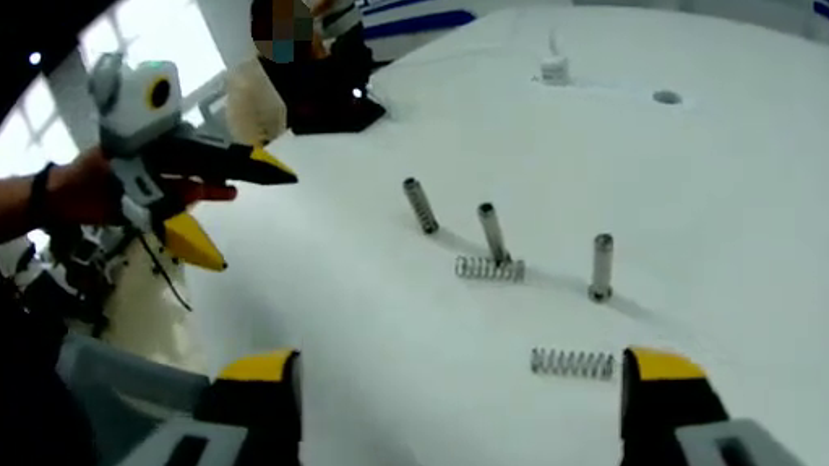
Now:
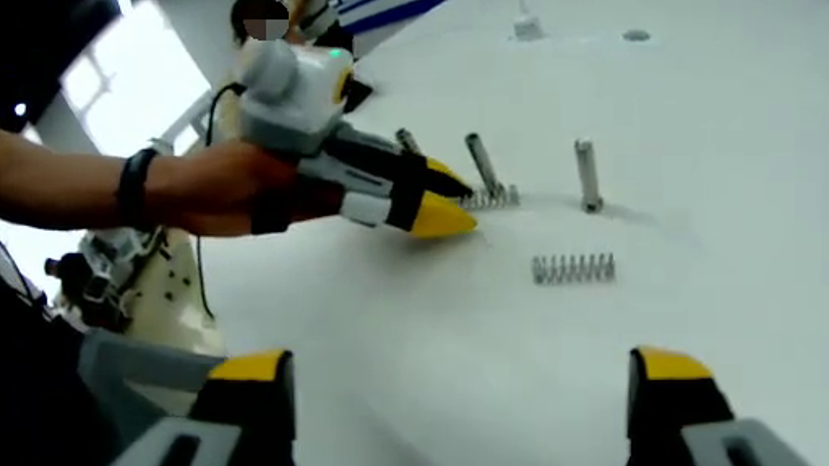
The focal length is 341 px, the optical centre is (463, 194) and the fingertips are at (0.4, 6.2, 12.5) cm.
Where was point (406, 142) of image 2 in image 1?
[415, 192]
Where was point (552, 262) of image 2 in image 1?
[550, 354]
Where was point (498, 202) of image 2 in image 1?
[503, 274]
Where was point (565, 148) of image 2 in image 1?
[581, 227]
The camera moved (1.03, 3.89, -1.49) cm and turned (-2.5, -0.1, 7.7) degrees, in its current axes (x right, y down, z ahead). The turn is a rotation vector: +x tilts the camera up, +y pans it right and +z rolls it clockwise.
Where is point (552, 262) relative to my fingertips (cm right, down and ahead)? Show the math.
Match in image 1: (550, 354)
Lens distortion: too large to triangulate
Depth: about 20.8 cm
Right of the camera: about 5.7 cm
Down from the camera: about 4.3 cm
Offset = (right, down, depth) - fingertips = (5.7, 4.3, 20.8) - (0.4, 6.2, 12.5) = (5.3, -1.9, 8.3) cm
Between the fingers? no
